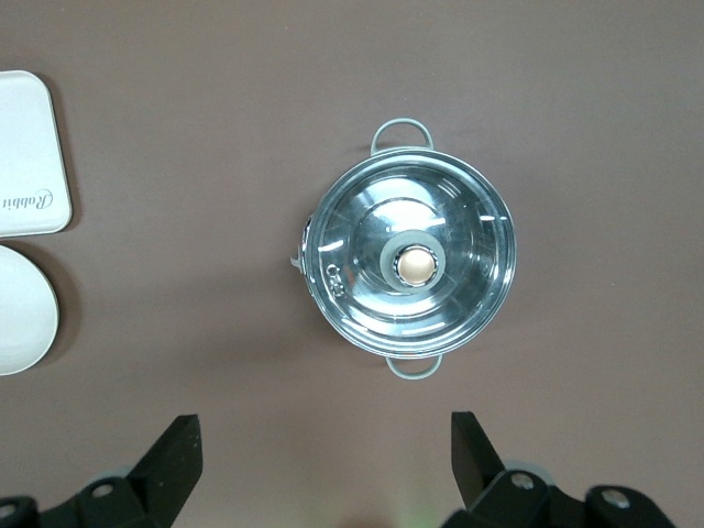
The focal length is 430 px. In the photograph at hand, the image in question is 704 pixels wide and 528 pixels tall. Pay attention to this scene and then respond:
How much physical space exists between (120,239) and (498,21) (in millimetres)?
613

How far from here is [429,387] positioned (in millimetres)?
650

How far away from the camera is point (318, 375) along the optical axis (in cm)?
65.0

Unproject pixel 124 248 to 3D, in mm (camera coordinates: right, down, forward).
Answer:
(-339, -26, 623)

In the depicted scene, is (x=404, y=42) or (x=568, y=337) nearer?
(x=404, y=42)

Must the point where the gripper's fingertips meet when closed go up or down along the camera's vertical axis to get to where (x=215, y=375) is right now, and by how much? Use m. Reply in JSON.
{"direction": "down", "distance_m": 0.109}

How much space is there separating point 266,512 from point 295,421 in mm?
168

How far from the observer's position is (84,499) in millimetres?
100

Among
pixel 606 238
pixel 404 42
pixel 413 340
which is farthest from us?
pixel 606 238

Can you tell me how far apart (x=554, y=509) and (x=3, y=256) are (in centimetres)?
76.7

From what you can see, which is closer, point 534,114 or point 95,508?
point 95,508

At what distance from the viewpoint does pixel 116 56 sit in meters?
0.581

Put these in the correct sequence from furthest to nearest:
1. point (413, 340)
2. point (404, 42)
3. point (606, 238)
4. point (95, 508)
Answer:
1. point (606, 238)
2. point (404, 42)
3. point (413, 340)
4. point (95, 508)

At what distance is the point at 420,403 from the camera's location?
654 mm

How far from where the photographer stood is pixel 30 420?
26.30 inches

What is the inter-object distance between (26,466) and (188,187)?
52.9 cm

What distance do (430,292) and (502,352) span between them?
0.576 ft

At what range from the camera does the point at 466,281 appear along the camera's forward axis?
1.775ft

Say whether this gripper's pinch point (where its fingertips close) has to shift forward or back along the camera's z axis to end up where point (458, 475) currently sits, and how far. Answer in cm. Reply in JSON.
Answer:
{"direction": "back", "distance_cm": 2.5}

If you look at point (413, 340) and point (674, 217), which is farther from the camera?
point (674, 217)

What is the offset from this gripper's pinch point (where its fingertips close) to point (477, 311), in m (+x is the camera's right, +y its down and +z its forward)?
(0.158, -0.005, 0.343)

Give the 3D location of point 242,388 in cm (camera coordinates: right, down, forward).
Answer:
(-17.3, 19.0, 65.5)

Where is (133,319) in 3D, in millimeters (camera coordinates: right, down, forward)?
(-334, 81, 640)

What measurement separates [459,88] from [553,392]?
471mm

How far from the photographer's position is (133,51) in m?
0.580

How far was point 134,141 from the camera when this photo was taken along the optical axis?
59.9 cm

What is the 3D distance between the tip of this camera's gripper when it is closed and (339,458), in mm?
563
